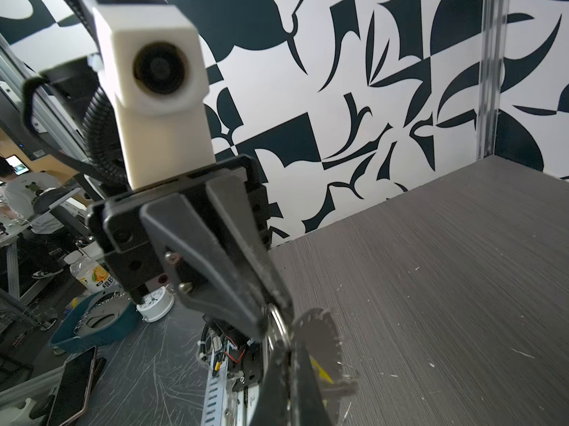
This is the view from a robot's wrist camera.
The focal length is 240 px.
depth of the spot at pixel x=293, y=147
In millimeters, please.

661 mm

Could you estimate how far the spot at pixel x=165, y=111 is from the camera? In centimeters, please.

11 cm

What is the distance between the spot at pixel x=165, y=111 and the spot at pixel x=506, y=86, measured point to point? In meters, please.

0.83 m

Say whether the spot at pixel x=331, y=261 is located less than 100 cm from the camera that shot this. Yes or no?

yes

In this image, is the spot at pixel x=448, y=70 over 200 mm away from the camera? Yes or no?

yes

